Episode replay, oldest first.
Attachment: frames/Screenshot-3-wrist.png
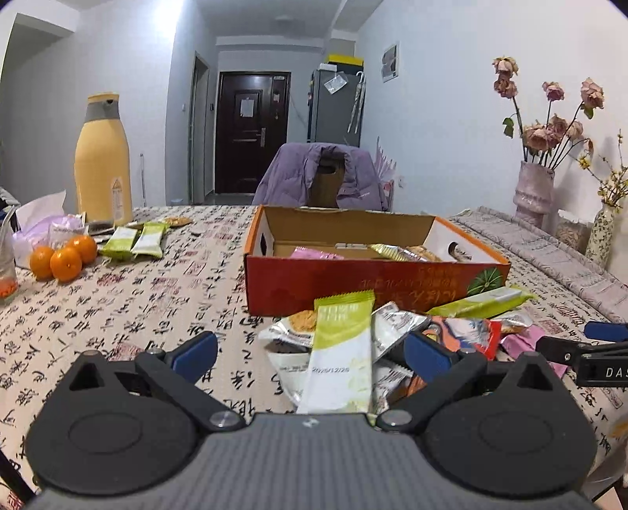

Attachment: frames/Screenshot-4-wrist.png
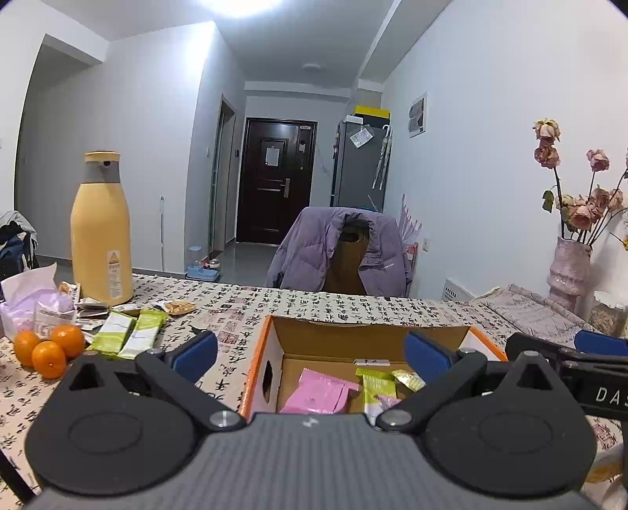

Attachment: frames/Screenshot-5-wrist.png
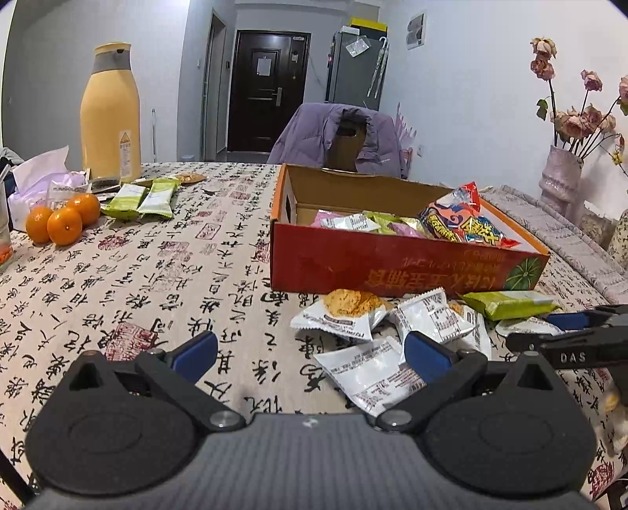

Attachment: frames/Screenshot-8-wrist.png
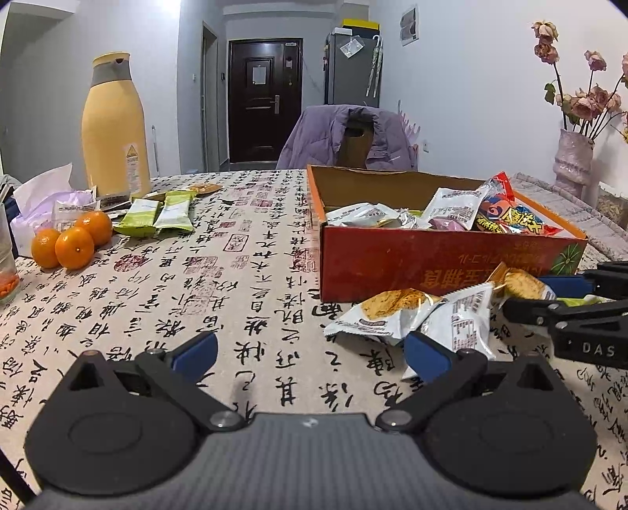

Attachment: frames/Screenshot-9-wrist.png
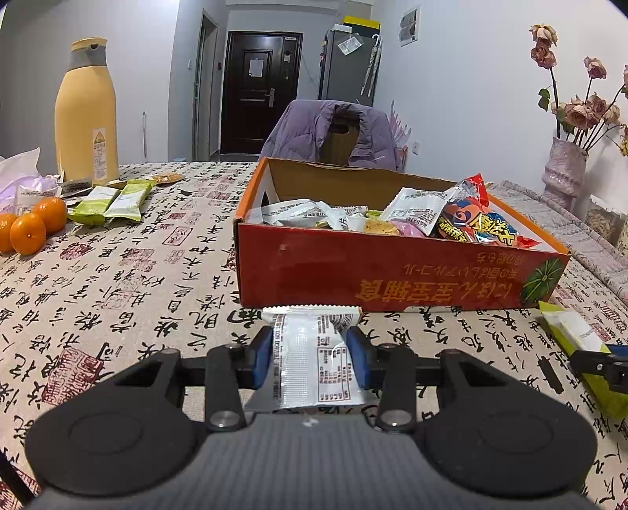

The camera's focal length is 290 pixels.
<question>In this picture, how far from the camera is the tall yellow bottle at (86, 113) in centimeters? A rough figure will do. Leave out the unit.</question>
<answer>36</answer>
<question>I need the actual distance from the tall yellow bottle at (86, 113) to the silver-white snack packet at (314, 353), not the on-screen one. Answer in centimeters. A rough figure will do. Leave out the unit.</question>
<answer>55</answer>
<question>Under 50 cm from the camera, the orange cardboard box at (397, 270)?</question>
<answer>Yes.</answer>
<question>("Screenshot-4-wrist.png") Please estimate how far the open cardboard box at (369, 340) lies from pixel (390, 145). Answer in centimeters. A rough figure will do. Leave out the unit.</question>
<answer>290</answer>
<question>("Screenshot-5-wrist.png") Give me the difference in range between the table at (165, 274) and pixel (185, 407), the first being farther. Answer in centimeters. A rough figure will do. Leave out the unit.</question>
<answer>21</answer>
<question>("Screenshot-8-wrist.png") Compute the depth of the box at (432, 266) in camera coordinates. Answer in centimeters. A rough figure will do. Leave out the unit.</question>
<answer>23</answer>
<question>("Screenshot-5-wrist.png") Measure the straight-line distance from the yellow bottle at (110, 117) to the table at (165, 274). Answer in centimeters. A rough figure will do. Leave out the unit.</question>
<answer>40</answer>
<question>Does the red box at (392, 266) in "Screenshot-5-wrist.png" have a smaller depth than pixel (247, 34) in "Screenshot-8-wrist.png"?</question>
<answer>Yes.</answer>
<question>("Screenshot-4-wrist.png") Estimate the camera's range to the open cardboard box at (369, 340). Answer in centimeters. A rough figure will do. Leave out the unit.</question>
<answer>42</answer>
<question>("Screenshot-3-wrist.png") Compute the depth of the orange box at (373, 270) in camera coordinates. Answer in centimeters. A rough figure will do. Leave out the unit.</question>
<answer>29</answer>
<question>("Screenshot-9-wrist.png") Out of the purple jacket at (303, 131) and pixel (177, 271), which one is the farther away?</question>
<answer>purple jacket at (303, 131)</answer>
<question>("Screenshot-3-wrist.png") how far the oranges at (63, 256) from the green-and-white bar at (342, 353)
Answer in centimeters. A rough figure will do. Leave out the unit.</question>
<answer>39</answer>
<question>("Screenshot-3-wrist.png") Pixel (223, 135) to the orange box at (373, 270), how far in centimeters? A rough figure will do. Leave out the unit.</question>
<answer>475</answer>
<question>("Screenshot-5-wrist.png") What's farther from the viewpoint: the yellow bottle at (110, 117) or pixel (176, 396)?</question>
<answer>yellow bottle at (110, 117)</answer>
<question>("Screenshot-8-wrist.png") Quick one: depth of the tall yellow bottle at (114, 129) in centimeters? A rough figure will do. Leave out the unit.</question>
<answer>40</answer>
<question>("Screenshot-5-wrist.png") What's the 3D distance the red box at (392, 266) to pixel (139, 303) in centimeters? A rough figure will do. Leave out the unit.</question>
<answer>23</answer>
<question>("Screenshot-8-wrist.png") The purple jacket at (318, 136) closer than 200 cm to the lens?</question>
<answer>Yes.</answer>
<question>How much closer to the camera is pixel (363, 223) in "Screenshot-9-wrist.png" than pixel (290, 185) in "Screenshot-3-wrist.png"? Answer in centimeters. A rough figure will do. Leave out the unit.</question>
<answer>101</answer>
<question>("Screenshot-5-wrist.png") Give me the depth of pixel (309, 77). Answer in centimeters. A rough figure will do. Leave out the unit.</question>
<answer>396</answer>
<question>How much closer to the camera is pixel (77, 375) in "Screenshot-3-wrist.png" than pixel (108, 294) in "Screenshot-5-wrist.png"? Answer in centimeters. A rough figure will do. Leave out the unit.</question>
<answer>16</answer>
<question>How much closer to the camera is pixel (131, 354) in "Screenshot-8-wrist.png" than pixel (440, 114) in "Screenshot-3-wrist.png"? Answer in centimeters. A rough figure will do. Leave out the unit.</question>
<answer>124</answer>
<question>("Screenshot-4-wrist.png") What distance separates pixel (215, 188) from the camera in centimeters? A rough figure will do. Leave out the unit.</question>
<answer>360</answer>
